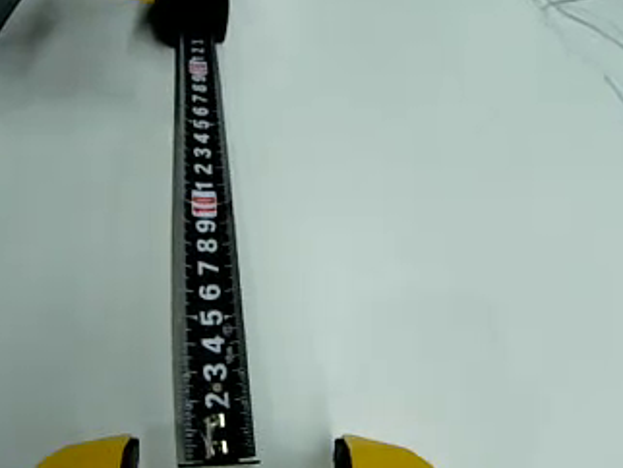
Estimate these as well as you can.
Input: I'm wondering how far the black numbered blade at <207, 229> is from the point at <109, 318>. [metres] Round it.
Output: Best guess: 0.05 metres.
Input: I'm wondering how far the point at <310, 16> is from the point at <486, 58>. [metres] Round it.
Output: Best guess: 0.13 metres.
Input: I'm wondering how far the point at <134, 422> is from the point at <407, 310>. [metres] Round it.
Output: Best guess: 0.11 metres.
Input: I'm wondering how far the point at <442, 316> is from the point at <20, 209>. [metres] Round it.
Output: Best guess: 0.20 metres.
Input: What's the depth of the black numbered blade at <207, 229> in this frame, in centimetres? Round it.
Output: It's 16 centimetres away.
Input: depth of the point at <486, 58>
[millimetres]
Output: Looks like 269 millimetres.
